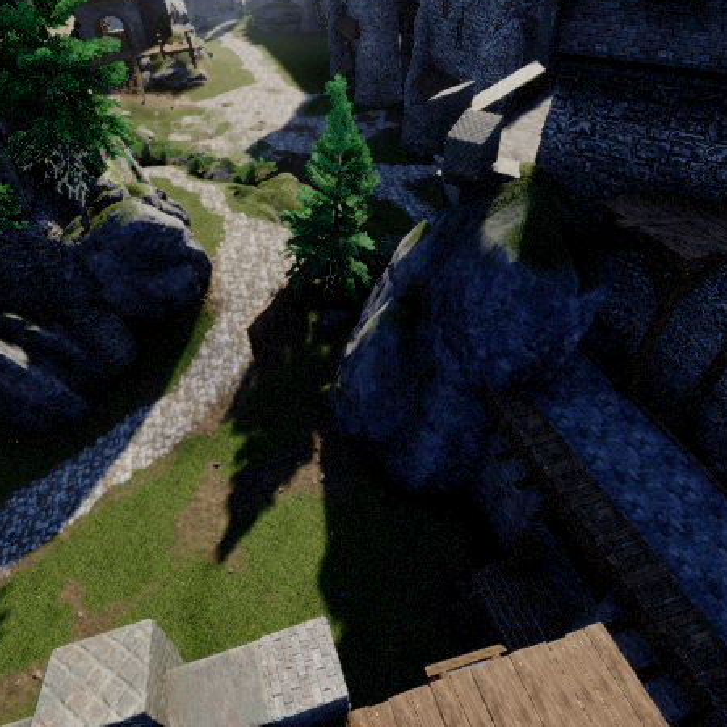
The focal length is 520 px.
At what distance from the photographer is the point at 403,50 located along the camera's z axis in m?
47.3

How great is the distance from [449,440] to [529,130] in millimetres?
12608

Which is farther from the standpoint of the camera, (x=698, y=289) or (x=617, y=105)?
(x=698, y=289)

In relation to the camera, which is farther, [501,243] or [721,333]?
[721,333]

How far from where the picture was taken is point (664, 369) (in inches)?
774

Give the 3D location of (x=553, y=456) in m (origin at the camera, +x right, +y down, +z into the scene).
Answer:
(5.14, 2.52, 15.26)

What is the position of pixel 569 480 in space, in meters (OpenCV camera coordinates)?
(5.36, 3.06, 14.73)

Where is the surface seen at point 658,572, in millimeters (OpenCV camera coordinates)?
(6632, 4741, 13025)

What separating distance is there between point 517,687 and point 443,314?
1229 centimetres

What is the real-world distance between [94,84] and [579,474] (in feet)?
64.4

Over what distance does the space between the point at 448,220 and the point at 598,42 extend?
6.86 m

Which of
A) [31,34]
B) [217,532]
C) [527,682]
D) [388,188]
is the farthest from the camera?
[388,188]

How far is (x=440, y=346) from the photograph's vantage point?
1845 centimetres

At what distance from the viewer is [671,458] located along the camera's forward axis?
15244 millimetres

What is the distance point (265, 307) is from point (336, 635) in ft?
46.2

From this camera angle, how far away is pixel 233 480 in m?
21.5

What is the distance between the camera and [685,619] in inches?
486

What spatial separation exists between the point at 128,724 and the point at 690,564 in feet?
41.3

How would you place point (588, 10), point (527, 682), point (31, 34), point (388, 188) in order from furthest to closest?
point (388, 188) > point (31, 34) > point (588, 10) > point (527, 682)

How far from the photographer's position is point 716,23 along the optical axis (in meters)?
12.0

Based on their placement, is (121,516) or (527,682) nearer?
(527,682)

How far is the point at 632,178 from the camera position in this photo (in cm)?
1542

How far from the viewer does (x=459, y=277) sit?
17.8m
